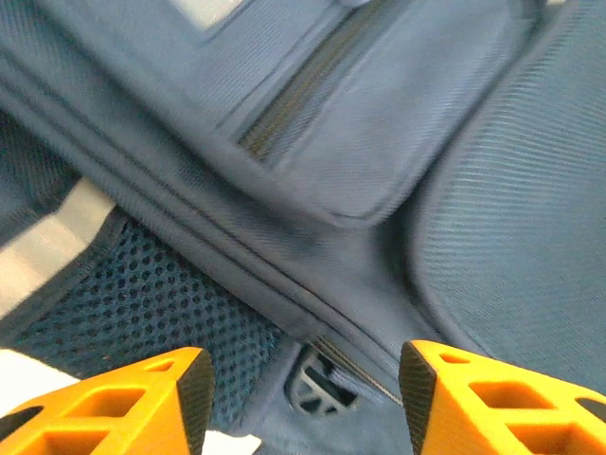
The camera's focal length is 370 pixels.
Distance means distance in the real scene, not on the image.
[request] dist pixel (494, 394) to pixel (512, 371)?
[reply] 0.6 cm
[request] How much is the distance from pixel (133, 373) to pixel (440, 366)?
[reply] 6.3 cm
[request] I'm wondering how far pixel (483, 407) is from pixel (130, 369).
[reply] 6.8 cm
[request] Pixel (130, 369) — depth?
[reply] 7.7 cm
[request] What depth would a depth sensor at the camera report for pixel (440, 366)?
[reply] 7.4 cm
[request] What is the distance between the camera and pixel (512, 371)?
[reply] 7.2 cm
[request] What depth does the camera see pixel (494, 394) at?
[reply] 7.2 cm
